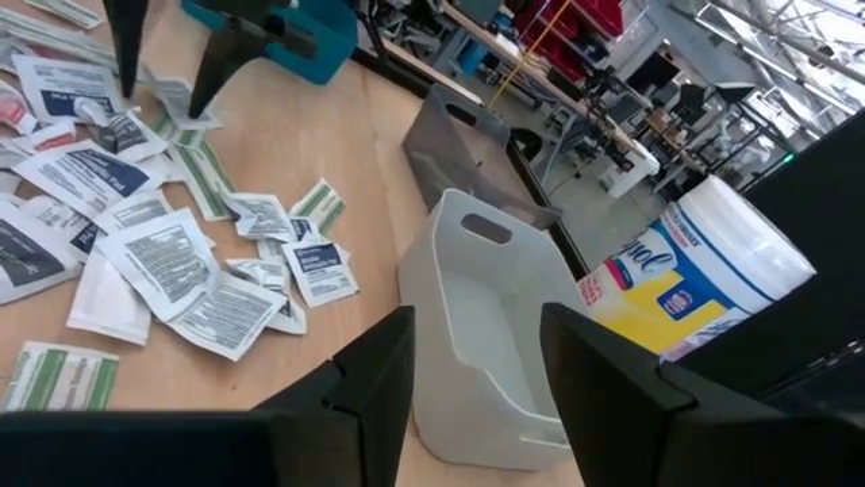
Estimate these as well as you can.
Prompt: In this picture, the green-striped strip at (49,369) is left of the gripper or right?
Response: left

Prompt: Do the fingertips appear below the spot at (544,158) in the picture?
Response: yes

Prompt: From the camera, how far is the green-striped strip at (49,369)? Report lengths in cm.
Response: 18.5

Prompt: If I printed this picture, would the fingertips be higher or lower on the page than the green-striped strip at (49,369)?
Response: higher

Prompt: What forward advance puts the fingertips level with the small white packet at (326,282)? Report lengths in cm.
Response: 19.1

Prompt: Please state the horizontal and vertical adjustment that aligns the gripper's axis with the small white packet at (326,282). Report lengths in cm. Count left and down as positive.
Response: [9.0, 7.9]

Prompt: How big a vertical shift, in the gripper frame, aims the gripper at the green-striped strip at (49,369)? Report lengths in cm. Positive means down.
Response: 5.8

